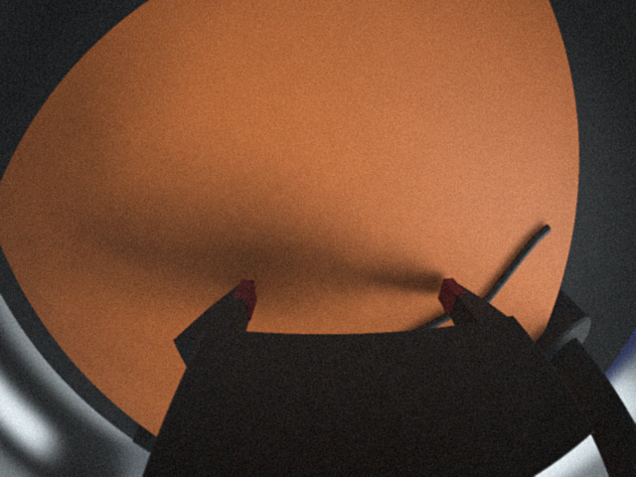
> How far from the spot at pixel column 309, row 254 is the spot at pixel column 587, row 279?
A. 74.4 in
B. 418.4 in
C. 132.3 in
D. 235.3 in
A
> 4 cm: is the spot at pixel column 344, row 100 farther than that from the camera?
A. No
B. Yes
B
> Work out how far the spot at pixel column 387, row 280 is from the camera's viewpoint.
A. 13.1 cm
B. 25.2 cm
A
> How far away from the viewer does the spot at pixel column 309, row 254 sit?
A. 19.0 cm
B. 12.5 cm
B
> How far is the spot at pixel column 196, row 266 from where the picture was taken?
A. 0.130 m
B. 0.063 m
A
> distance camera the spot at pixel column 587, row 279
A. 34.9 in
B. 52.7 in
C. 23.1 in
A
